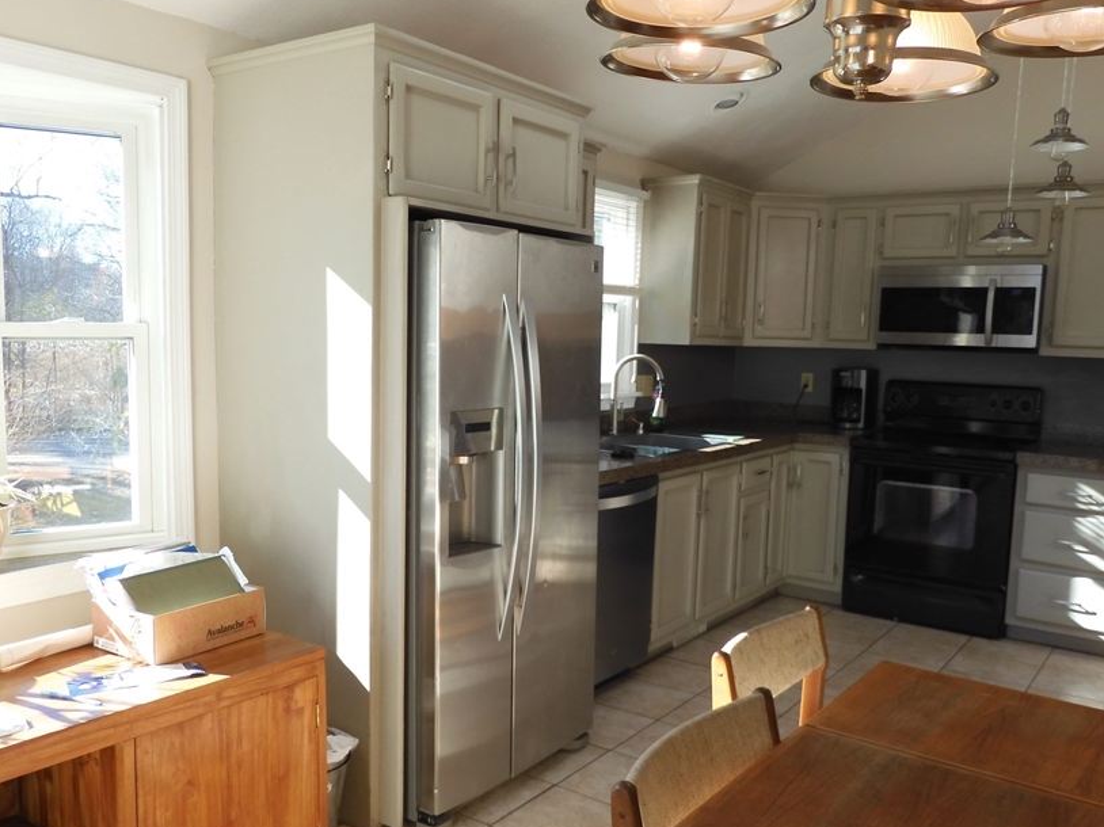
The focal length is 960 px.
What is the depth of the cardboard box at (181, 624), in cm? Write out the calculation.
Edges: (92, 636), (266, 621)
Real span ≈ 43.6 cm
Apparent span = √((266 - 92)² + (636 - 621)²) = 175 px
Depth = focal length × real span / apparent span = 960 × 43.6 / 175 = 239.2 cm
